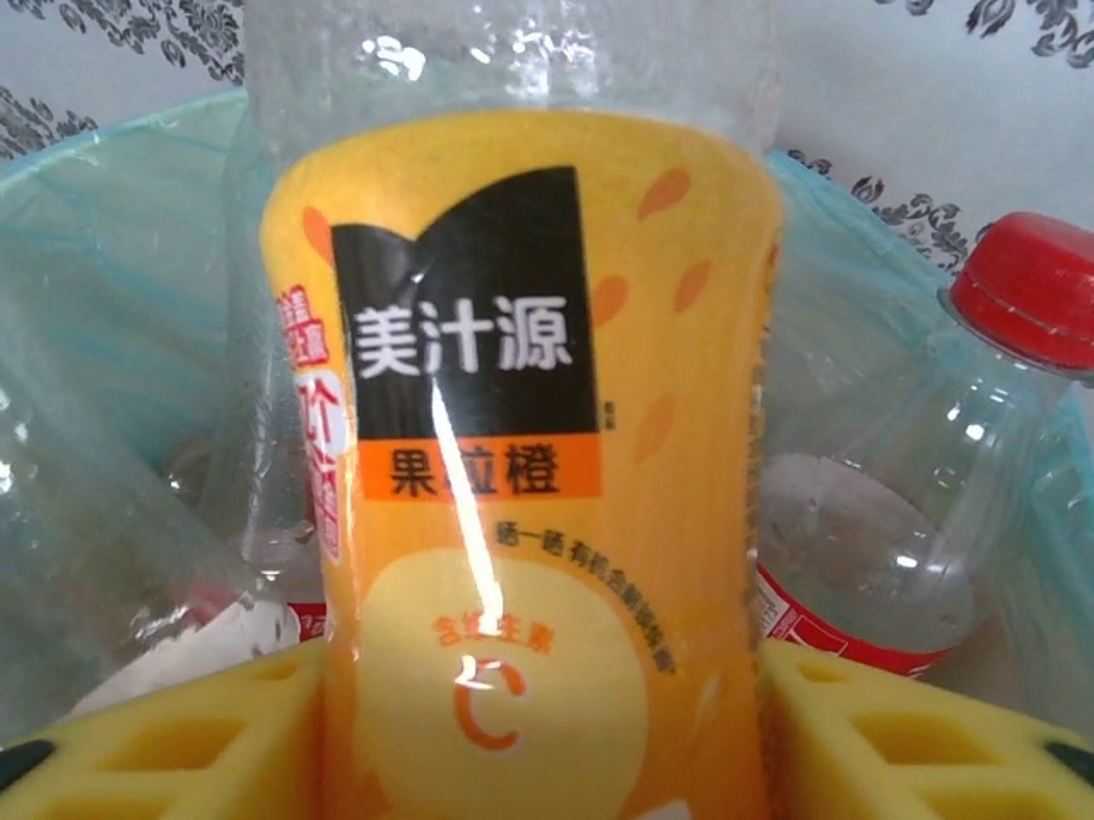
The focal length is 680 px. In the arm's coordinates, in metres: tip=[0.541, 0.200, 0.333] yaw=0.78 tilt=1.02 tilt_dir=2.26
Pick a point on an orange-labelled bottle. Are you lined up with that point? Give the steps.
Orange-labelled bottle: pixel (530, 445)
Going straight down, the gripper lands at: (551, 671)
Error right in the picture ~ -0.008 m
Error up in the picture ~ 0.011 m
Picture right, in the arm's axes = (cos(yaw), sin(yaw)) = (cos(0.78), sin(0.78)) = (0.711, 0.703)
Picture up, in the arm's axes = (-sin(yaw), cos(yaw)) = (-0.703, 0.711)
Move = error right * picture right + error up * picture up = -0.008 * (0.711, 0.703) + 0.011 * (-0.703, 0.711) = (-0.013, 0.002) m
New position = tip + move = (0.541, 0.200) + (-0.013, 0.002) = (0.528, 0.202) m
Distance to move = sqrt((-0.013)**2 + 0.002**2) = 0.013 m
Lined up (within 0.02 m)? 0.013 < 0.02, so yes
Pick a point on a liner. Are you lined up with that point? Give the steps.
Liner: pixel (120, 222)
Going straight down, the gripper lands at: (551, 671)
Error right in the picture ~ -0.103 m
Error up in the picture ~ 0.110 m
Picture right, in the arm's axes = (cos(yaw), sin(yaw)) = (cos(0.78), sin(0.78)) = (0.711, 0.703)
Picture up, in the arm's axes = (-sin(yaw), cos(yaw)) = (-0.703, 0.711)
Move = error right * picture right + error up * picture up = -0.103 * (0.711, 0.703) + 0.110 * (-0.703, 0.711) = (-0.151, 0.006) m
New position = tip + move = (0.541, 0.200) + (-0.151, 0.006) = (0.390, 0.206) m
Distance to move = sqrt((-0.151)**2 + 0.006**2) = 0.151 m
Lined up (within 0.02 m)? 0.151 >= 0.02, so no
